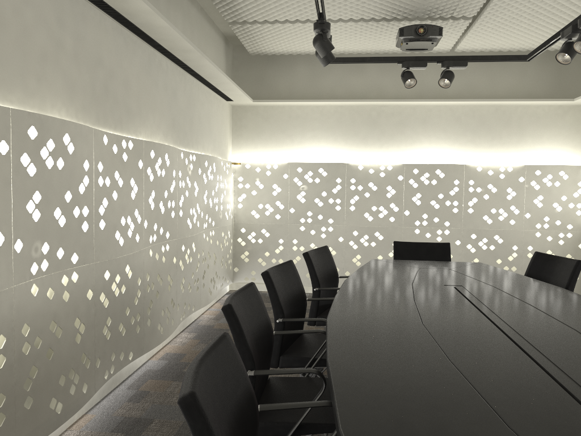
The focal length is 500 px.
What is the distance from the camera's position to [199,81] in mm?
4230

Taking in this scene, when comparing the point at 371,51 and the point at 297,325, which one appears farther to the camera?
the point at 371,51

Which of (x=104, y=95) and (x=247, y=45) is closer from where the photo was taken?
(x=104, y=95)

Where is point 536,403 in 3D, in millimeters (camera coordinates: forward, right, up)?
(1146, 560, -422)

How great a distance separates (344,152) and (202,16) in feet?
6.51

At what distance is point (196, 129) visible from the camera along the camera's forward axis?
423 centimetres

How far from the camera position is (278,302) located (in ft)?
7.50

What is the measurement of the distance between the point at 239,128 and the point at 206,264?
1762mm

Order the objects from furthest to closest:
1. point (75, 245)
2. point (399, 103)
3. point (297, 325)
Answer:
1. point (399, 103)
2. point (297, 325)
3. point (75, 245)

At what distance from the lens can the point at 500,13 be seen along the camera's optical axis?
3.84m

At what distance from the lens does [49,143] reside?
2.16 metres

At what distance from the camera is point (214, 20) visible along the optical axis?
4.65 metres

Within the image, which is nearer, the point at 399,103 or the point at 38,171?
the point at 38,171

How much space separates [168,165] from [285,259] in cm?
226

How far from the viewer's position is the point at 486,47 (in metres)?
4.73

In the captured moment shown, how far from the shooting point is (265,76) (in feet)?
17.8

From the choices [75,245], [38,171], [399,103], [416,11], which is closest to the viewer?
[38,171]

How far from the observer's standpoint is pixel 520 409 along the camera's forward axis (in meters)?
1.11

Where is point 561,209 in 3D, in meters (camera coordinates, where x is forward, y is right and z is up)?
(5.02, 2.71, 0.09)

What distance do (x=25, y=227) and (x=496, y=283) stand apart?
224cm

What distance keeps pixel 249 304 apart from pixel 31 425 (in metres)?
0.99

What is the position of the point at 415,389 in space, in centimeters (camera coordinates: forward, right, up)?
(122, 30, -41)

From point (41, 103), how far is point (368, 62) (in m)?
2.37
